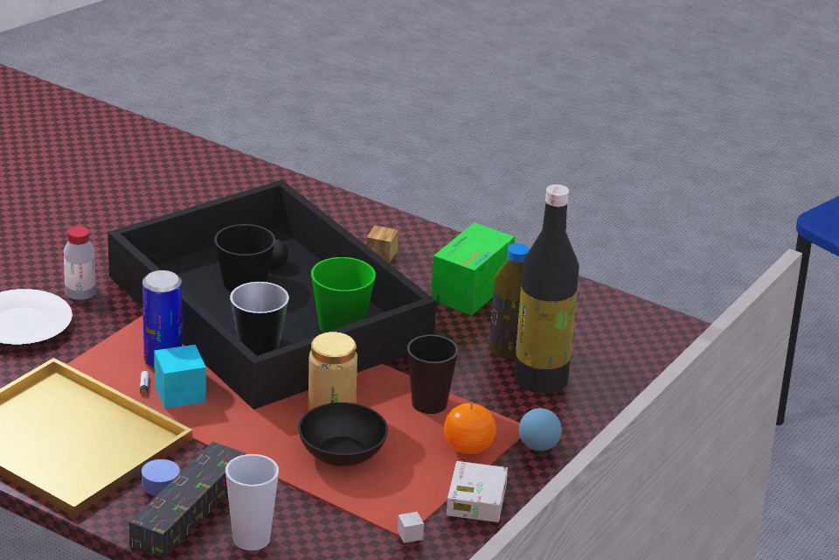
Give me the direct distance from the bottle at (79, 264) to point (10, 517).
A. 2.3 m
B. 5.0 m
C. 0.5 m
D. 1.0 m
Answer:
D
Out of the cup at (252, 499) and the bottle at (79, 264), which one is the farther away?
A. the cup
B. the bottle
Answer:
B
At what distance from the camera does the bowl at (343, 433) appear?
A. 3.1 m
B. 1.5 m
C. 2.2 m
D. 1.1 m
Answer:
A
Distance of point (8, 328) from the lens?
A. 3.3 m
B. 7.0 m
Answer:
A
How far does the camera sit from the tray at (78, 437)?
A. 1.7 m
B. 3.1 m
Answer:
B
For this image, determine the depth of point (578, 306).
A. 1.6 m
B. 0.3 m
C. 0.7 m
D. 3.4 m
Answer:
D
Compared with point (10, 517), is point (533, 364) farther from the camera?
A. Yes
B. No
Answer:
B
